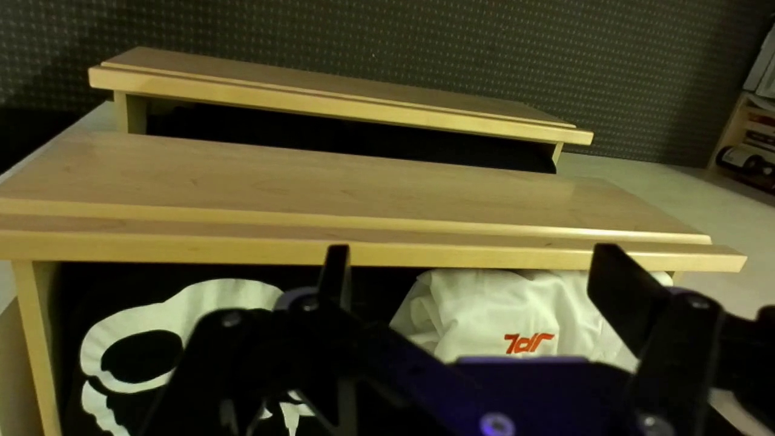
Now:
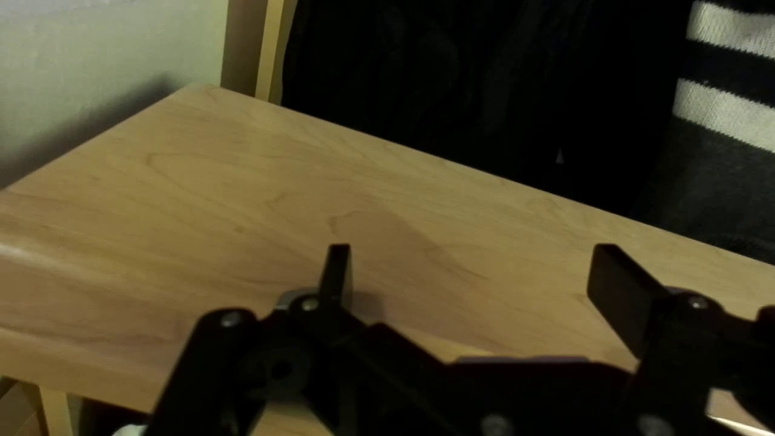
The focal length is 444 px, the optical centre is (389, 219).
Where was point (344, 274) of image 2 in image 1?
on the gripper
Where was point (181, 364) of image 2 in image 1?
on the gripper
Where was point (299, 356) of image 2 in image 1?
on the gripper
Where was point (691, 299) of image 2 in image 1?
on the gripper
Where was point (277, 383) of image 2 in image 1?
on the gripper
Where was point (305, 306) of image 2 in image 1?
on the gripper
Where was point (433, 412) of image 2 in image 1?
on the gripper
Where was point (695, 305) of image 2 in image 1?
on the gripper
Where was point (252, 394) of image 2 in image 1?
on the gripper
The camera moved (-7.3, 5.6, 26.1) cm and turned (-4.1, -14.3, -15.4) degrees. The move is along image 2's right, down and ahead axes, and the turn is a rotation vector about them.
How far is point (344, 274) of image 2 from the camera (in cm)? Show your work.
Match in image 1: it moves with the camera, so can't triangulate
Estimated depth: about 13.4 cm
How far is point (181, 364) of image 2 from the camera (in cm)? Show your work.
Match in image 1: it moves with the camera, so can't triangulate
Estimated depth: about 9.2 cm
